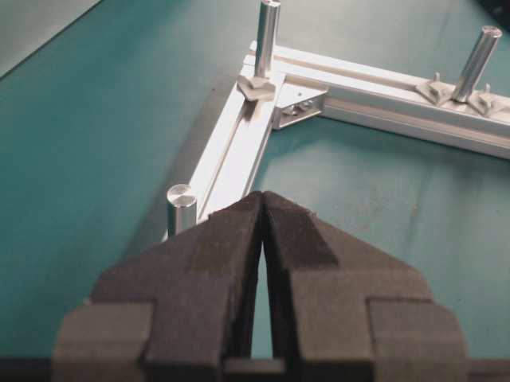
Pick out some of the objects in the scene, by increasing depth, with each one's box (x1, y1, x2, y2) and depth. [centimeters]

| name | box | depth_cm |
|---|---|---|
| silver metal rod | [167, 185, 197, 237] | 19.6 |
| silver metal rod | [453, 25, 502, 103] | 30.5 |
| silver metal rod | [255, 0, 280, 78] | 34.5 |
| metal corner bracket | [190, 0, 510, 223] | 34.8 |

